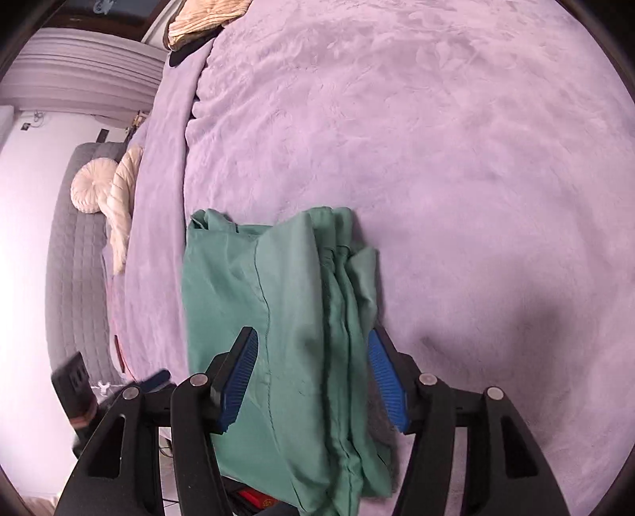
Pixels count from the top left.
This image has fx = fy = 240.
lens-to-spot at pixel (447, 139) distance: 15.2 cm
lens-to-spot at pixel (330, 429) distance: 14.5 cm
lens-to-spot at pixel (291, 168) distance: 24.7 cm
